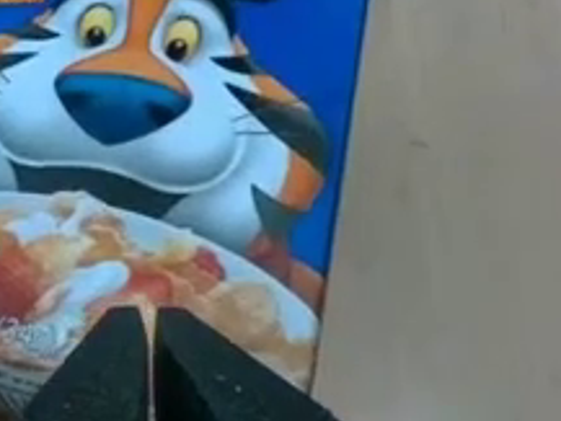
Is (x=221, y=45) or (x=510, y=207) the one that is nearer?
(x=221, y=45)

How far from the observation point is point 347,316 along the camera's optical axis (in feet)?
0.541

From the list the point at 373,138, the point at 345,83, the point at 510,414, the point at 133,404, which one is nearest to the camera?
the point at 133,404

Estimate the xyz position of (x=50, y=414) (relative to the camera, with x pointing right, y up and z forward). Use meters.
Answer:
(-0.020, -0.018, 0.072)

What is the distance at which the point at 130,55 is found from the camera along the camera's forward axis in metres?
0.135

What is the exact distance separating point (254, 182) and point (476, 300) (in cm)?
6.1

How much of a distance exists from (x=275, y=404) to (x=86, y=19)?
8.3cm

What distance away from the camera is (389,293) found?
16.8 centimetres

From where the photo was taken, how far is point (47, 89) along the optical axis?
0.130 m

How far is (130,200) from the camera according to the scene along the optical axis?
0.124 meters

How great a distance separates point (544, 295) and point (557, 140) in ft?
0.112

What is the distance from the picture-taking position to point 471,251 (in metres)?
0.174

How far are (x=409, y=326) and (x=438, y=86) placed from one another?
2.13 inches

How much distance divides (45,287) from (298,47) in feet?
0.186

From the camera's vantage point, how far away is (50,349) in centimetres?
11.3

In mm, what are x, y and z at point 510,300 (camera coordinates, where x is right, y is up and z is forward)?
(41, -17, 170)

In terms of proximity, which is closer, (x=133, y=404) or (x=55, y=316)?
(x=133, y=404)

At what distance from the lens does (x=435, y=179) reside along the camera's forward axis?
18.0 centimetres

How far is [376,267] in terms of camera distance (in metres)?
0.170

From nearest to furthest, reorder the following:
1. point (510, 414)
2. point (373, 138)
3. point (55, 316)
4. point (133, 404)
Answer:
point (133, 404), point (55, 316), point (510, 414), point (373, 138)

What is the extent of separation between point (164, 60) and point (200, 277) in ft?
0.124

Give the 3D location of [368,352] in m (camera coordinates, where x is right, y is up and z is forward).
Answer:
(0.015, -0.026, 0.162)

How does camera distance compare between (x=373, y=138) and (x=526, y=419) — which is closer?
(x=526, y=419)
